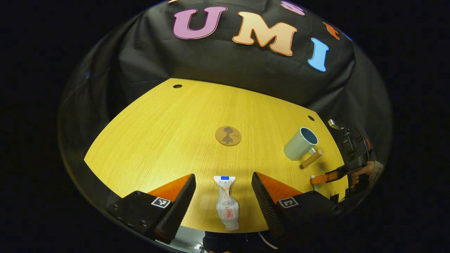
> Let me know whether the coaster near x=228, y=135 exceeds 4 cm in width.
yes
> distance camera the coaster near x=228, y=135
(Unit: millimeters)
Estimated at 377 mm.
